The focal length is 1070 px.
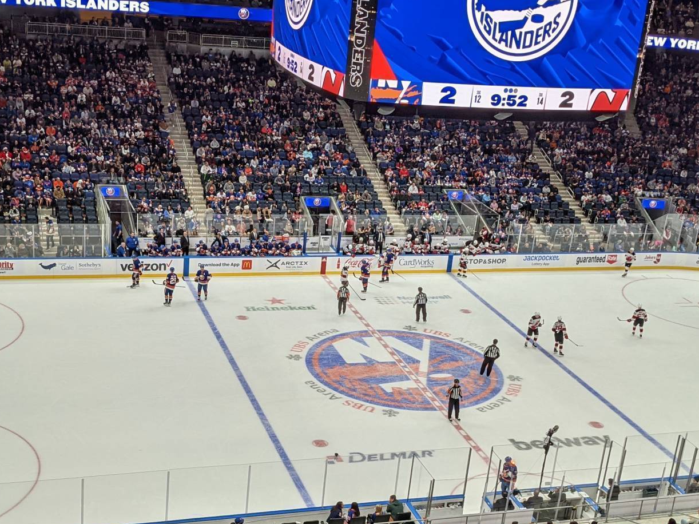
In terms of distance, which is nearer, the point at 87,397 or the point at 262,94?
the point at 87,397

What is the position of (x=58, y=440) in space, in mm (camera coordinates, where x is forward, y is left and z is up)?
(23293, 6391, -3920)

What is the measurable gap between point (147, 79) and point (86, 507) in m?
28.5

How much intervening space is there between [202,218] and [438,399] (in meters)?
13.9

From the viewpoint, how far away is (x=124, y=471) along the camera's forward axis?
72.8 feet

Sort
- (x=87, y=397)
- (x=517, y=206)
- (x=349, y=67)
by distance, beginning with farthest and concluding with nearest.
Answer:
(x=517, y=206) → (x=87, y=397) → (x=349, y=67)

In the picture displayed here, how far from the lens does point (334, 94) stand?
875 inches

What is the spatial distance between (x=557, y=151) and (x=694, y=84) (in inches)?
390

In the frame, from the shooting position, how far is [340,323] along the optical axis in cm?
3261

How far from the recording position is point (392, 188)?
142ft

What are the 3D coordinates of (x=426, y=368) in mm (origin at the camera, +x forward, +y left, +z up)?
(29548, -2139, -2972)

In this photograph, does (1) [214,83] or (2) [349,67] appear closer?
(2) [349,67]

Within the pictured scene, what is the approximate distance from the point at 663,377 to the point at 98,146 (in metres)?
22.6

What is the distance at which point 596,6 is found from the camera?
23087 mm

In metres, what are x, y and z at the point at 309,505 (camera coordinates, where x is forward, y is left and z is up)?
(21.55, 0.81, -4.96)

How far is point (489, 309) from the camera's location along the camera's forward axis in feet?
116

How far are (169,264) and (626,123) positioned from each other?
25546 millimetres

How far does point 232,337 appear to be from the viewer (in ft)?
101

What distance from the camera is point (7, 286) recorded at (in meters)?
33.6

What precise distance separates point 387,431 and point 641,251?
68.1 feet

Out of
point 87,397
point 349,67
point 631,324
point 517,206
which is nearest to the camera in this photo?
point 349,67

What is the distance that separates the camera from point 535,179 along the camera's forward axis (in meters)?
45.6

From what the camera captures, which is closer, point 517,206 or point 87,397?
point 87,397
